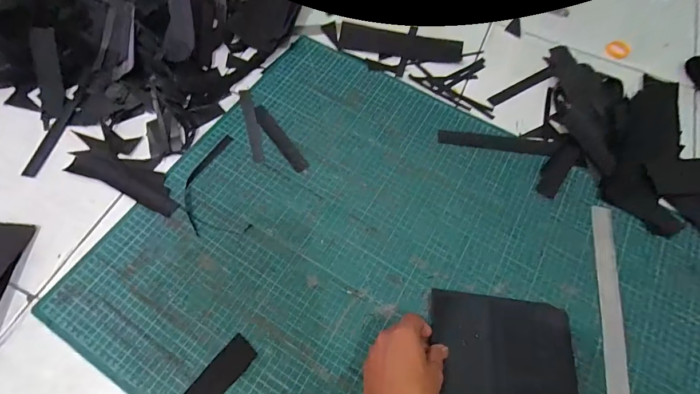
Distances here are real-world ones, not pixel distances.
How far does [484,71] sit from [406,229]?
0.362 meters

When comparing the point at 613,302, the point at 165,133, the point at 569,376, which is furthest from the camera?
the point at 165,133

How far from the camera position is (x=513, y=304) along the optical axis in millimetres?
446

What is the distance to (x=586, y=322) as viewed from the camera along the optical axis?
0.451 metres

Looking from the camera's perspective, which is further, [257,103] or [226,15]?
[226,15]

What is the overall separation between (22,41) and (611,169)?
1020 millimetres

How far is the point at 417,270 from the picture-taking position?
472 millimetres

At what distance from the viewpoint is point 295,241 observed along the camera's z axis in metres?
0.483

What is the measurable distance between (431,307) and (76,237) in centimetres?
49.9

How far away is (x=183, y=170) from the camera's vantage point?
0.519 m

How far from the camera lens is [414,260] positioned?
1.567 ft

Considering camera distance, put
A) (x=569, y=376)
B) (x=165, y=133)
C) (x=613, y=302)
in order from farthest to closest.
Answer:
(x=165, y=133) → (x=613, y=302) → (x=569, y=376)

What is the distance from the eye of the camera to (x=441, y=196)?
0.522m

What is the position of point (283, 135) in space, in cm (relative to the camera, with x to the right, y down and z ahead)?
(-10.8, -10.0, 55.5)

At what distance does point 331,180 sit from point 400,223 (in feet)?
0.402

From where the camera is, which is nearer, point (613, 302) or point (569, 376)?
point (569, 376)

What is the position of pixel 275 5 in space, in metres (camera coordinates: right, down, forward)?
(-0.141, -0.364, 0.649)

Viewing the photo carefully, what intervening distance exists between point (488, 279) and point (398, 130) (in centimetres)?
27.0

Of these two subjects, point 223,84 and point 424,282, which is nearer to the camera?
point 424,282

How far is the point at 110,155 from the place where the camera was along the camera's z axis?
532 mm

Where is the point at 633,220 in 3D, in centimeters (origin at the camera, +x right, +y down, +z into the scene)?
(43.2, 3.5, 51.8)

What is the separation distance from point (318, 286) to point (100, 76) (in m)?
0.518

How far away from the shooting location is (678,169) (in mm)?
556
